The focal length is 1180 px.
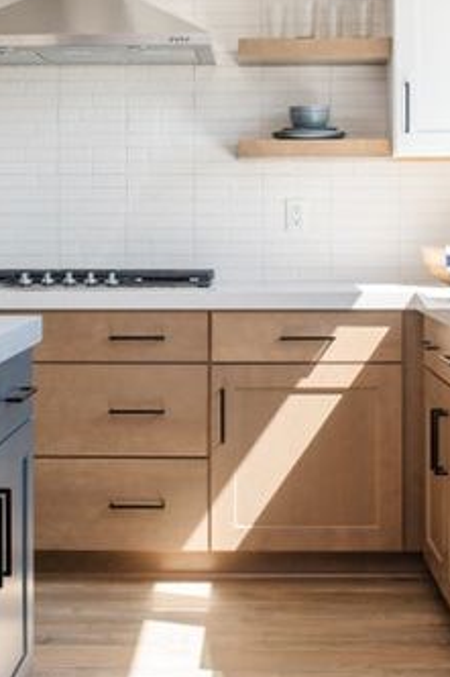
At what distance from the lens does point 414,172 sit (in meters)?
4.06

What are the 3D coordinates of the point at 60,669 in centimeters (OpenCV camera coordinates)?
(-39, 78, 287)

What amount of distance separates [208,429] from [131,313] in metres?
0.42

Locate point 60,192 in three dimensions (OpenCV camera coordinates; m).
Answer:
(-0.58, -0.51, 4.11)

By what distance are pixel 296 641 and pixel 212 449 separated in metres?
0.68

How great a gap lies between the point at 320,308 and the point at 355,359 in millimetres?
184

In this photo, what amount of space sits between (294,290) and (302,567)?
0.85 m

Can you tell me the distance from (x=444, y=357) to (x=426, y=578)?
0.88m

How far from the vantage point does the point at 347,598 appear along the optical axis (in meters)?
3.45

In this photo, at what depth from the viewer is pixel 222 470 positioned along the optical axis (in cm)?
357

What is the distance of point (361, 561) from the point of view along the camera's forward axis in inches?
144

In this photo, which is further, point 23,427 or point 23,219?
point 23,219

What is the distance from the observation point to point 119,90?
13.3 feet

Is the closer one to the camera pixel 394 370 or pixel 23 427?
pixel 23 427

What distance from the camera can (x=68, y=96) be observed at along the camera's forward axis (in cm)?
407

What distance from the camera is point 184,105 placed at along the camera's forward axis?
4.06 m

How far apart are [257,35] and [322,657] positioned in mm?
2105

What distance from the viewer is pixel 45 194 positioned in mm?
4108

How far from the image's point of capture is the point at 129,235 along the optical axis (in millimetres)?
4111

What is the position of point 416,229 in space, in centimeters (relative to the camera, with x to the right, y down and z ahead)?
(67, -38, 408)

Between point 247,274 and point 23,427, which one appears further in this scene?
point 247,274
